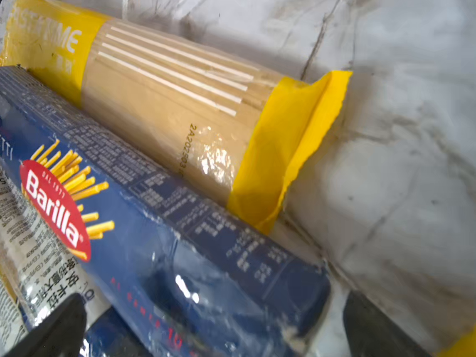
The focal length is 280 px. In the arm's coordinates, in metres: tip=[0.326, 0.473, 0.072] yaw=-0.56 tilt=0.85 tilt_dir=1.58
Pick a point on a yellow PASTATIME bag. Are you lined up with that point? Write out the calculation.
Yellow PASTATIME bag: at (167, 94)
Spot straight below the gripper: (211, 306)
Error right in the image ≈ -0.036 m
Error up in the image ≈ 0.085 m
Image right, in the arm's axes = (cos(yaw), sin(yaw)) = (cos(-0.56), sin(-0.56)) = (0.847, -0.531)
Image up, in the arm's axes = (-sin(yaw), cos(yaw)) = (0.531, 0.847)
Move = error right × image right + error up × image up = -0.036 × (0.847, -0.531) + 0.085 × (0.531, 0.847) = (0.015, 0.091) m
Goal = tip + move = (0.326, 0.473) + (0.015, 0.091) = (0.341, 0.564) m
Distance to move = √(0.015² + 0.091²) = 0.092 m
Lined up (within 0.02 m)? 0.092 ≥ 0.02, so no
